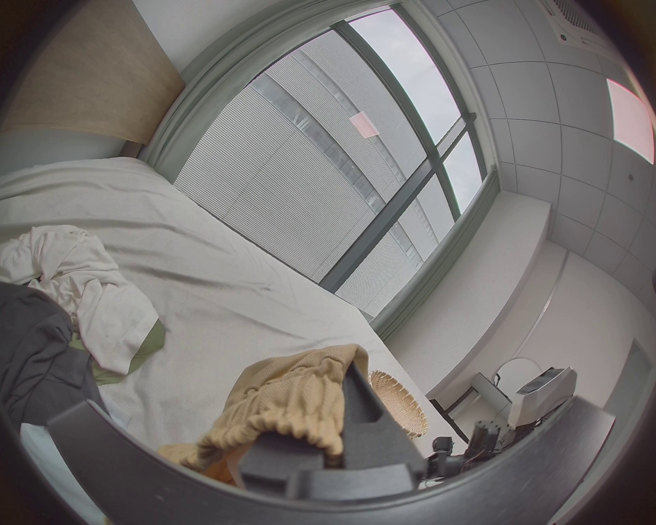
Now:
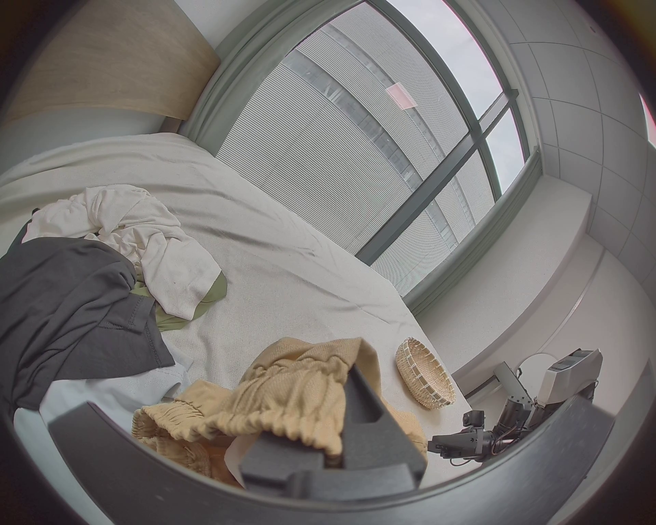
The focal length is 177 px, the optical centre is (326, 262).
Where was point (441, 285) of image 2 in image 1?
[408, 306]
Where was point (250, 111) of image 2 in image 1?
[211, 138]
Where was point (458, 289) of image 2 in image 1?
[425, 308]
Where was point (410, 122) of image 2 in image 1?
[374, 150]
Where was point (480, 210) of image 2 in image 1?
[442, 229]
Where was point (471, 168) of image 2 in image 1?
[430, 190]
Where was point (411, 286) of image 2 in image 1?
[377, 310]
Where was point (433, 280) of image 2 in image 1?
[399, 302]
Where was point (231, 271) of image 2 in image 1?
[170, 317]
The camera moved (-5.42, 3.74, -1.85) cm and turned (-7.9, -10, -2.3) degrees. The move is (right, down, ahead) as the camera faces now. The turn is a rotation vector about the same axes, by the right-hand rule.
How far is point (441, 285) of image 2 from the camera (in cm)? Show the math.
Match in image 1: (408, 306)
Lens distortion: too large to triangulate
Estimated depth ≈ 169.6 cm
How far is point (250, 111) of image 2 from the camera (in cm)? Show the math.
Match in image 1: (211, 138)
Lens distortion: too large to triangulate
Estimated depth ≈ 81.0 cm
